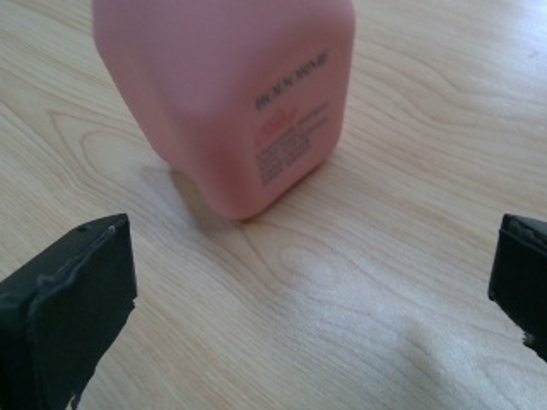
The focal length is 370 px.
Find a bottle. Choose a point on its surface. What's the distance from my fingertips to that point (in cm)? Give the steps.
Where the fingertips would meet: pixel (307, 233), depth ≈ 11.2 cm
Bottle: pixel (233, 94), depth ≈ 9.9 cm
Ahead = object depth − fingertip depth = 9.9 − 11.2 = -1.3 cm
Right of the fingertips ≈ -2.1 cm
Down from the fingertips ≈ -3.8 cm
Straight-line distance = √(ahead² + right² + down²) = √((-1.3)² + (-2.1)² + (-3.8)²) = 4.5 cm
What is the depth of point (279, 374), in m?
0.124
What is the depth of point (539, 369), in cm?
11.9
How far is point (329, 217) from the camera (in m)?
0.152
